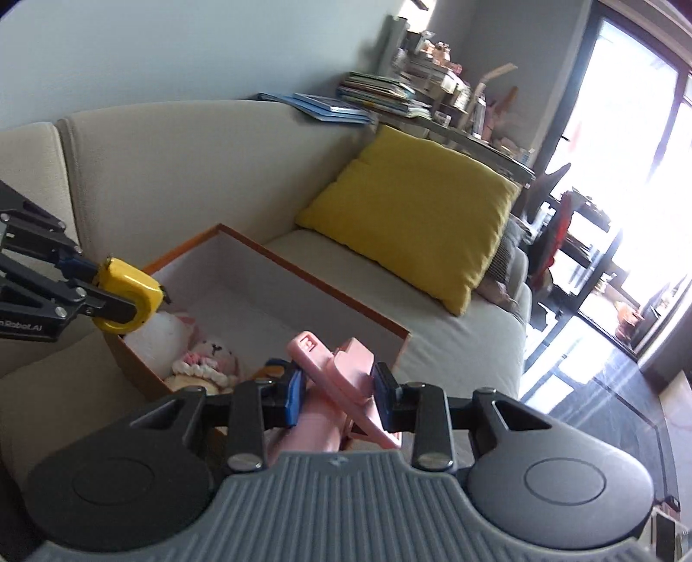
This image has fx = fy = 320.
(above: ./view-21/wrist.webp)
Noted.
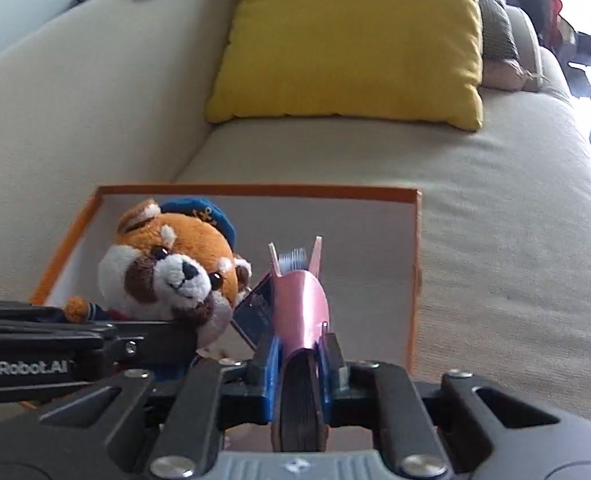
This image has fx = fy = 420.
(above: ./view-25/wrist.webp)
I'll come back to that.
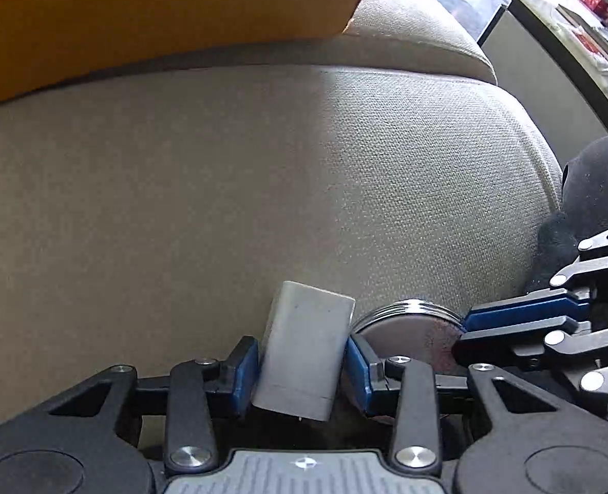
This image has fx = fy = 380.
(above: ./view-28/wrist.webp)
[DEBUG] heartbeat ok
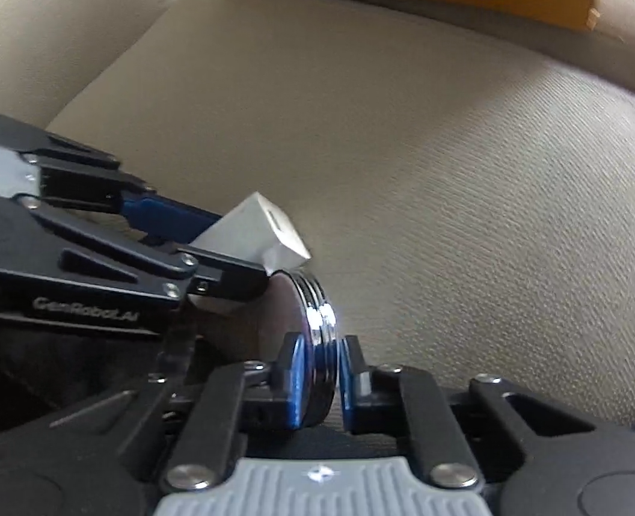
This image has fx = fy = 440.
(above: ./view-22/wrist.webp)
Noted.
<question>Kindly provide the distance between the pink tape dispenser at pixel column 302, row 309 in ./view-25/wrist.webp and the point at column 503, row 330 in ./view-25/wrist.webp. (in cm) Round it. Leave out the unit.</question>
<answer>27</answer>
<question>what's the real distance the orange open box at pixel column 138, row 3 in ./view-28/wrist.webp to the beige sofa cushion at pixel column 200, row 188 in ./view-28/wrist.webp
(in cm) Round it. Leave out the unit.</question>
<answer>11</answer>
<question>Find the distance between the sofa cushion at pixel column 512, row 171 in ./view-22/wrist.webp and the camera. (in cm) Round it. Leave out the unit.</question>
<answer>21</answer>
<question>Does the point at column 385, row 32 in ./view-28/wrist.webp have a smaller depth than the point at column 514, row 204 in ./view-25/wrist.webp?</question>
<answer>Yes</answer>
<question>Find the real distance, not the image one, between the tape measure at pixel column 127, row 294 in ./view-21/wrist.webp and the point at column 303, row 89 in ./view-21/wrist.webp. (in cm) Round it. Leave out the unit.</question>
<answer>95</answer>
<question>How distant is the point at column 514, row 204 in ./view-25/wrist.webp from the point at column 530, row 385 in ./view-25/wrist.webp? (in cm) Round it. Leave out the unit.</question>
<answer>21</answer>
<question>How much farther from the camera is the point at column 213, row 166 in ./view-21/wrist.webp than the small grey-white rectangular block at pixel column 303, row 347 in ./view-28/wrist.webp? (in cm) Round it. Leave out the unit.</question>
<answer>38</answer>
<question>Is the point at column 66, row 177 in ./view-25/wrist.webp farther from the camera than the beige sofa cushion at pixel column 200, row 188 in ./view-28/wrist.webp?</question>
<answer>Yes</answer>
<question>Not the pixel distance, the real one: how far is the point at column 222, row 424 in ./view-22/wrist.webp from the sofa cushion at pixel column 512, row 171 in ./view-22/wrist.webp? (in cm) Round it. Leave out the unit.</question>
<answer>20</answer>
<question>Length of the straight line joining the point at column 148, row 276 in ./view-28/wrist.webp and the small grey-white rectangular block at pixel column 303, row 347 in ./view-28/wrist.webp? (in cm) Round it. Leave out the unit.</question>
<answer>7</answer>
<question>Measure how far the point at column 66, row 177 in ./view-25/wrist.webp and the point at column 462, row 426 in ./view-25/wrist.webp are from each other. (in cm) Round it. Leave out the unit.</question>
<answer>52</answer>
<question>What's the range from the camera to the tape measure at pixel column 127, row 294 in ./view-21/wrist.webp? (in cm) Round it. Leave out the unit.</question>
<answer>19</answer>
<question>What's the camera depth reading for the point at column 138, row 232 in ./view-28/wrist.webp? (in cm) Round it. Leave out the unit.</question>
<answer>16</answer>
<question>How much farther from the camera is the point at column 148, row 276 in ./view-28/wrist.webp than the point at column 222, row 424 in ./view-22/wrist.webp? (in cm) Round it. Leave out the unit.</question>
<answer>8</answer>
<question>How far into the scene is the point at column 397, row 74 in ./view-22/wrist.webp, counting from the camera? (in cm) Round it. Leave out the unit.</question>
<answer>26</answer>
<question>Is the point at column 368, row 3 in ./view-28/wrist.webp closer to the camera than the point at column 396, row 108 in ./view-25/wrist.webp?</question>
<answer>Yes</answer>
